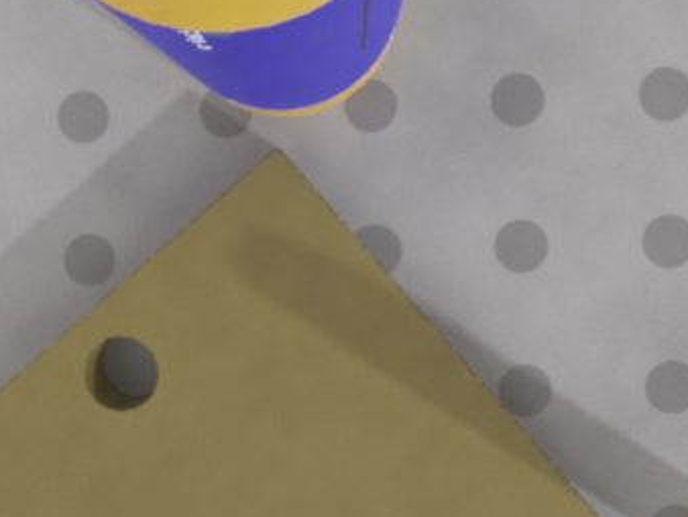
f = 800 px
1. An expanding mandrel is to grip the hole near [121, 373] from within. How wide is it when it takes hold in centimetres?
1.9 centimeters.
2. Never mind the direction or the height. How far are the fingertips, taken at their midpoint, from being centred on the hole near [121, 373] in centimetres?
4.6 centimeters.
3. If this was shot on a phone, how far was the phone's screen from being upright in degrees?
86°.
